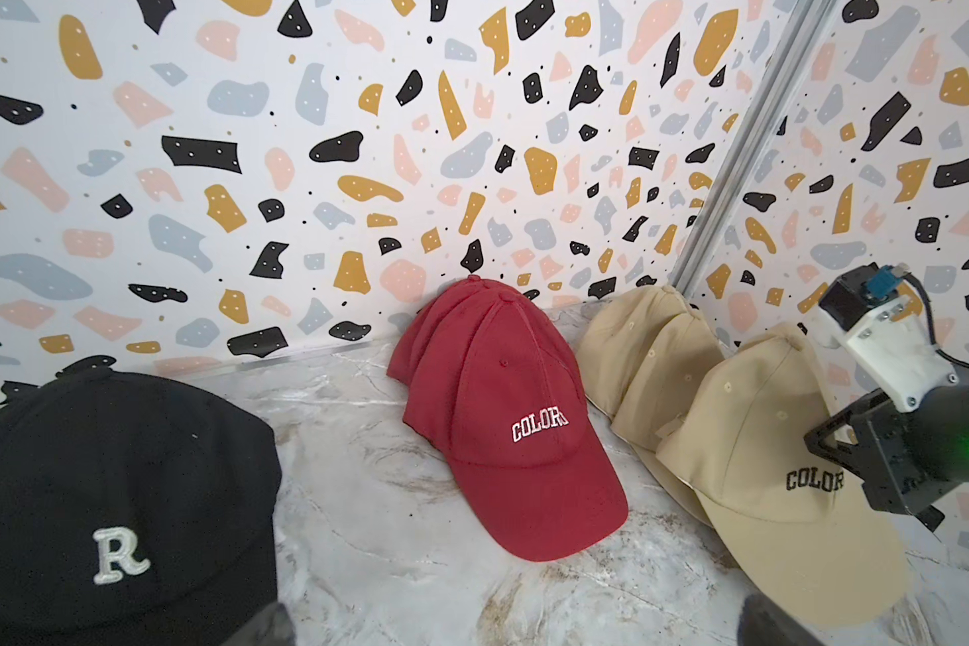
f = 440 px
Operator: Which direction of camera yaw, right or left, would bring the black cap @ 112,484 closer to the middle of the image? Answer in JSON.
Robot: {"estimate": "left"}
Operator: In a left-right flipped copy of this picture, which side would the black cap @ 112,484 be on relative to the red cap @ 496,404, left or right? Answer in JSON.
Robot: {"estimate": "right"}
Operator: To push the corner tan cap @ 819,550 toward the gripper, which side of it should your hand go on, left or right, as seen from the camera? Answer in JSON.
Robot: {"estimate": "right"}
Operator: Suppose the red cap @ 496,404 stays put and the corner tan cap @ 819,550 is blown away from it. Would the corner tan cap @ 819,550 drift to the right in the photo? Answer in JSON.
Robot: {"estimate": "yes"}
